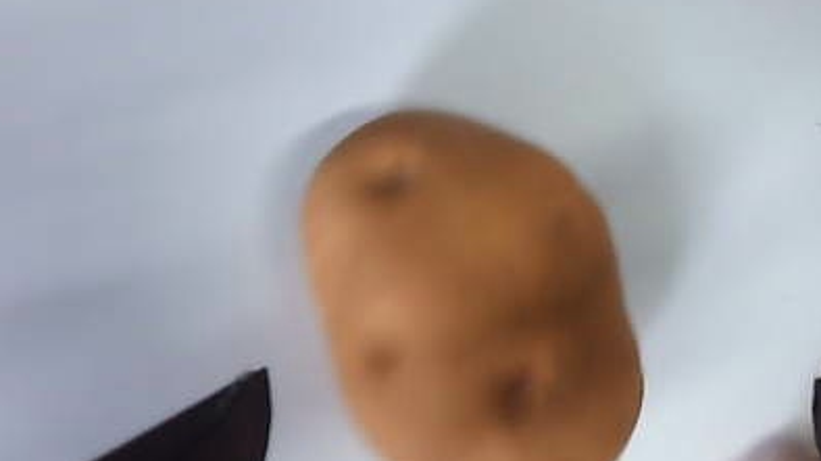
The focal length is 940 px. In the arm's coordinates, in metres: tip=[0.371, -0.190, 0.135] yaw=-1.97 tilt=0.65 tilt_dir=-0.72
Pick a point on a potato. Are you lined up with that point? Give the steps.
Potato: pixel (463, 270)
Where the gripper would land if it went straight down: (489, 413)
Offset right in the picture ~ -0.006 m
Offset up in the picture ~ 0.027 m
Picture right, in the arm's axes = (cos(yaw), sin(yaw)) = (cos(-1.97), sin(-1.97)) = (-0.389, -0.921)
Picture up, in the arm's axes = (-sin(yaw), cos(yaw)) = (0.921, -0.389)
Move = offset right * picture right + offset up * picture up = -0.006 * (-0.389, -0.921) + 0.027 * (0.921, -0.389) = (0.027, -0.005) m
Target = tip + move = (0.371, -0.190) + (0.027, -0.005) = (0.398, -0.195) m
Length of the move = sqrt(0.027**2 + (-0.005)**2) = 0.027 m
Lined up (within 0.02 m)? 0.027 >= 0.02, so no
